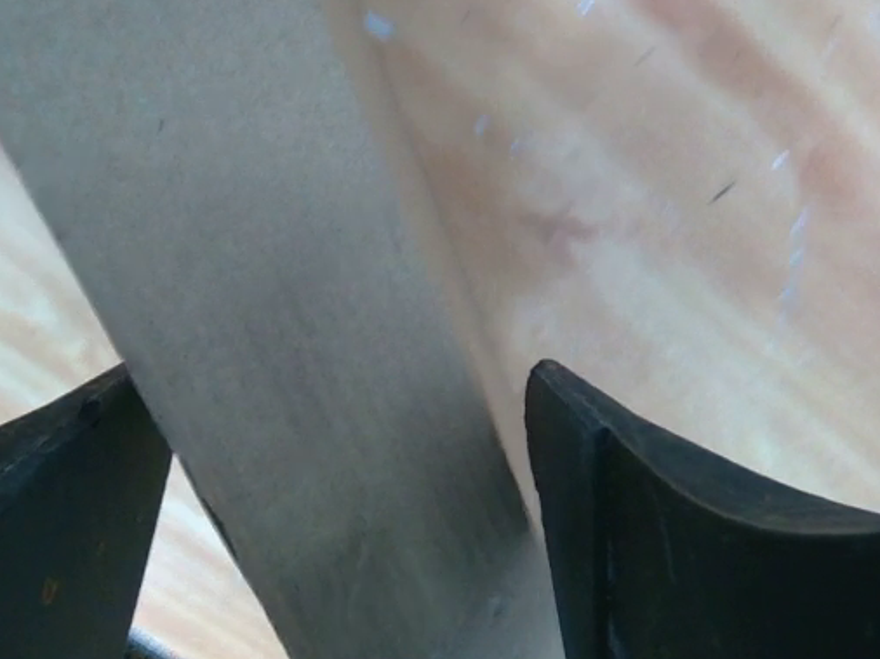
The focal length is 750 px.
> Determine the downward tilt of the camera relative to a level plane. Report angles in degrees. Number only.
67
